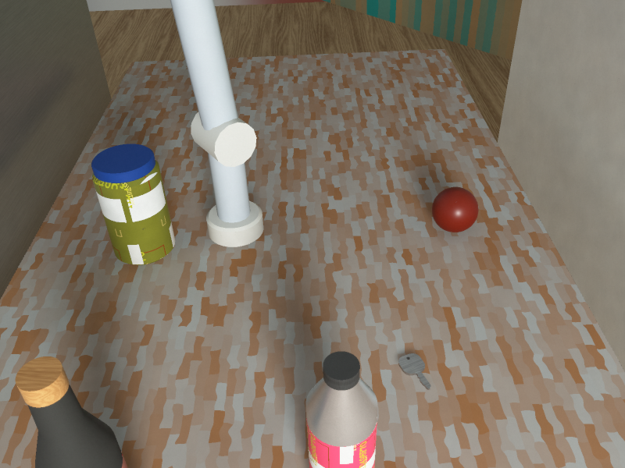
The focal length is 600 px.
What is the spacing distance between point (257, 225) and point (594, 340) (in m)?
0.467

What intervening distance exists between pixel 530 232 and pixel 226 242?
0.445 m

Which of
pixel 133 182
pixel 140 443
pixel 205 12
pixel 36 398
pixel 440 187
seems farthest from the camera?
pixel 440 187

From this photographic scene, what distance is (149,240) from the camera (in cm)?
82.9

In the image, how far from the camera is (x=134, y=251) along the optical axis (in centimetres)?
83.3

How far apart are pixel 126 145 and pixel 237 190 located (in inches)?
6.36

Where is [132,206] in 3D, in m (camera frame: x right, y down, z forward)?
(-0.236, -0.036, 0.789)

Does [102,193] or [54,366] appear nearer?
[54,366]

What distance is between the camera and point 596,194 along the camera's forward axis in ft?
3.598

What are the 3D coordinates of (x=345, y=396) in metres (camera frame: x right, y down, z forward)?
(0.027, 0.132, 0.489)

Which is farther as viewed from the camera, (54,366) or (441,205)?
(441,205)

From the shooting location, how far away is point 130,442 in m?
0.626

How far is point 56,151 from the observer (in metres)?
1.196

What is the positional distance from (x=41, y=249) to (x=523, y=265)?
693mm

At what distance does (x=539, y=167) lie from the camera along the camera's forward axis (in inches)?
53.61

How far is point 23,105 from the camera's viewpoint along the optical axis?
1.065 meters

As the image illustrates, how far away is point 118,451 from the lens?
471 mm
